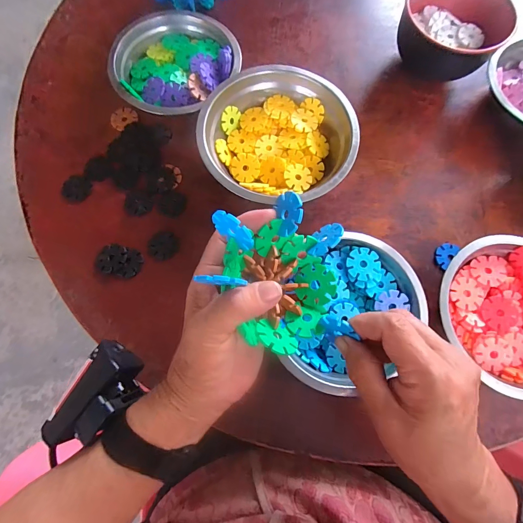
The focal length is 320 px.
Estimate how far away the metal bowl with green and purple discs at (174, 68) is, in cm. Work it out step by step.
Edges: (107, 65), (241, 65)
Physical size ≈ 16.0 cm
Size in pixels = 241 − 107 = 134 px
Depth = focal length × physical size ÷ size in pixels = 320 × 16.0 ÷ 134 = 38.2 cm
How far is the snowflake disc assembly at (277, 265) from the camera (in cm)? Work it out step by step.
Edges: (192, 278), (336, 278)
Physical size ≈ 10.0 cm
Size in pixels = 336 − 192 = 144 px
Depth = focal length × physical size ÷ size in pixels = 320 × 10.0 ÷ 144 = 22.2 cm
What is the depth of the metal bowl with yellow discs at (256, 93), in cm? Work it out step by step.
Edges: (195, 134), (360, 134)
Physical size ≈ 17.9 cm
Size in pixels = 360 − 195 = 165 px
Depth = focal length × physical size ÷ size in pixels = 320 × 17.9 ÷ 165 = 34.7 cm
